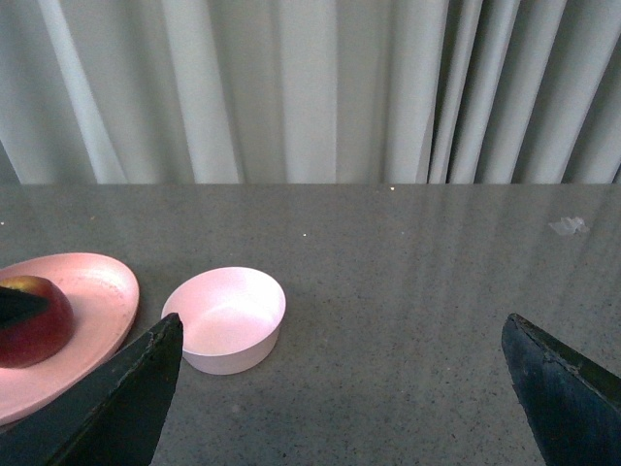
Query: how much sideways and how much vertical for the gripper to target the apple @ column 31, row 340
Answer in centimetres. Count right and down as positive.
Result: [-26.6, +18.9]
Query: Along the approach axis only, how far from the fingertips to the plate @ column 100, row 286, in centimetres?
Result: 29.4
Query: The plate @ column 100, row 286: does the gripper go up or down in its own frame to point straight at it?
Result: down
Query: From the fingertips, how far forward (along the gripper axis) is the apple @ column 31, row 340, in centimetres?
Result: 18.1
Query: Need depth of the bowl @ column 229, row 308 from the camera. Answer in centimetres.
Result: 43.3
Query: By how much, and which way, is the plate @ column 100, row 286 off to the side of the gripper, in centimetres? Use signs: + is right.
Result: -26.3
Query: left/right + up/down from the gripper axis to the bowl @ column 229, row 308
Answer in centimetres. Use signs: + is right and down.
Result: [-10.0, +21.6]
